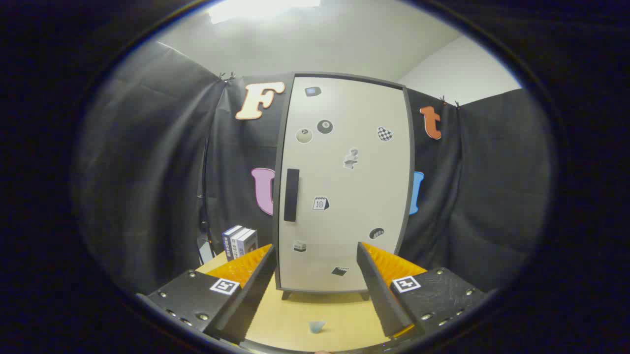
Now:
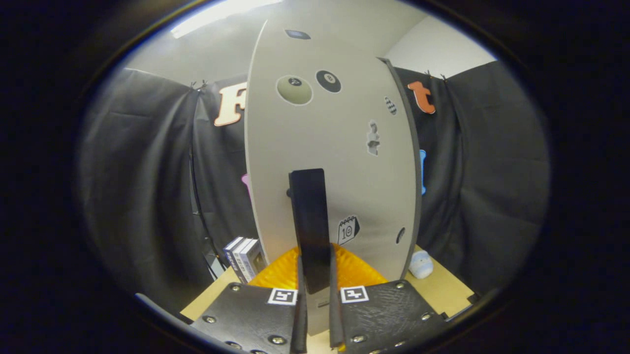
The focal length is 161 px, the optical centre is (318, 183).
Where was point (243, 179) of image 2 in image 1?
[253, 172]
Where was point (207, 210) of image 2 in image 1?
[211, 196]
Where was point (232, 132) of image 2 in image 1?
[251, 128]
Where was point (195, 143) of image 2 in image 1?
[213, 130]
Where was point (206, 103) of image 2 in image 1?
[230, 95]
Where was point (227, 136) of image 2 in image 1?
[245, 131]
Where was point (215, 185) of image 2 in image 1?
[225, 173]
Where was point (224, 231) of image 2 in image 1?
[222, 218]
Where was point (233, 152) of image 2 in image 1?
[248, 146]
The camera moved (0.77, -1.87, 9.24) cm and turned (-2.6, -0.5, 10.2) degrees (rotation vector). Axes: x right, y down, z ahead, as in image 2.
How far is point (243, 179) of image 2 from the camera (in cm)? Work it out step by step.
In image 1: (253, 172)
Lens distortion: small
Without the rotation = (253, 172) rotated by (2.6, 0.5, -10.2) degrees = (253, 176)
Shift in x = 253 − 243 = 10 px
Pixels from centre = 253 − 318 = -65 px
Depth = (focal length × move right − pixels from centre × move ahead) ÷ shift = (161 × 0.77 − (-65) × 9.24) ÷ 10 = (123.97 − (-600.6)) ÷ 10 = 724.57 ÷ 10 = 72.5 cm
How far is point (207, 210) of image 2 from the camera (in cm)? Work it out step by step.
In image 1: (211, 196)
Lens distortion: too large to triangulate
Estimated depth ≈ 74.8 cm
